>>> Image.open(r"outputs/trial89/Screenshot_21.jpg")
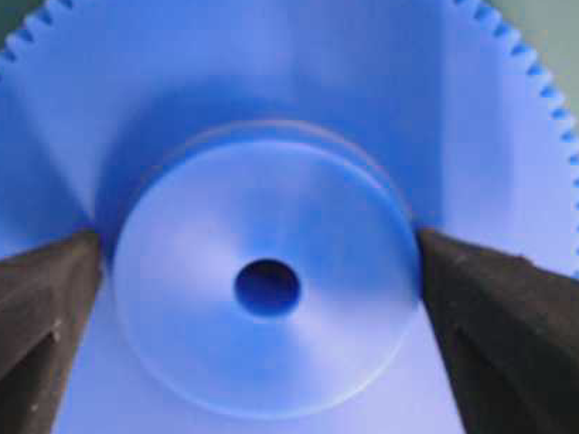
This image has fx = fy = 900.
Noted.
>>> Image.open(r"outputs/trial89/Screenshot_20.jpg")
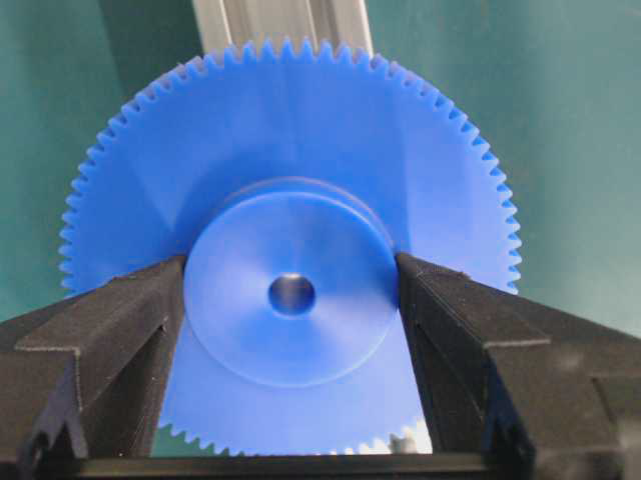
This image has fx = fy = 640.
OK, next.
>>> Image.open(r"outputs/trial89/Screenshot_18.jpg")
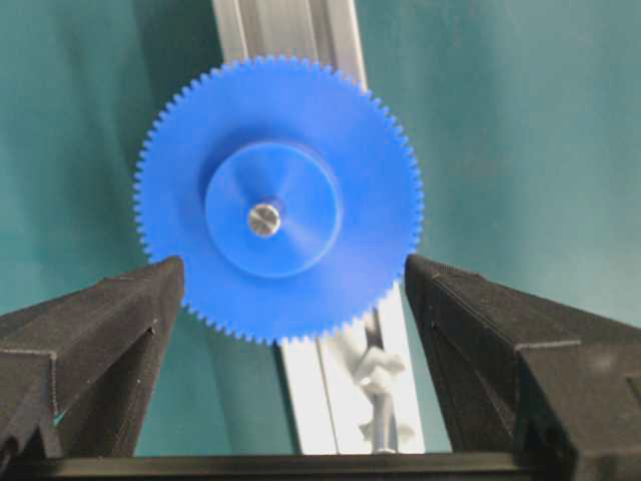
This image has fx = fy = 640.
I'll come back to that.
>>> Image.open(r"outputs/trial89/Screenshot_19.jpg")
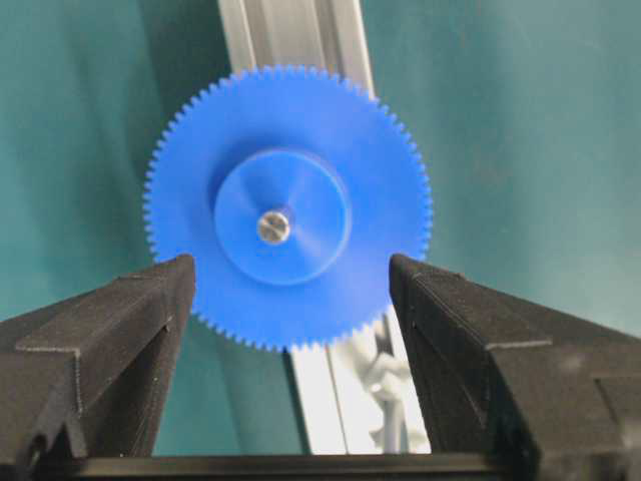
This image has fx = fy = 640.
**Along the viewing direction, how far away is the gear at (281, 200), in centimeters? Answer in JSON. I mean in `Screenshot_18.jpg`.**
{"estimate_cm": 26.1}

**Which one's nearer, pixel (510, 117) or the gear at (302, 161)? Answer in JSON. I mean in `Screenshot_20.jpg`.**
{"estimate": "gear at (302, 161)"}

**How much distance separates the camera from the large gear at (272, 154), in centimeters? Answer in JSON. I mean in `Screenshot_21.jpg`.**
{"estimate_cm": 16.3}

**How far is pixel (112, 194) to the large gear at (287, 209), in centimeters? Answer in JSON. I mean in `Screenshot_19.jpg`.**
{"estimate_cm": 12.3}

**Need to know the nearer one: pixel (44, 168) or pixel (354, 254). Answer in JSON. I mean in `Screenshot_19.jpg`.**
{"estimate": "pixel (354, 254)"}

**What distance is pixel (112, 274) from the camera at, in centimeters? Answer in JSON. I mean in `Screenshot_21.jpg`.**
{"estimate_cm": 17.5}

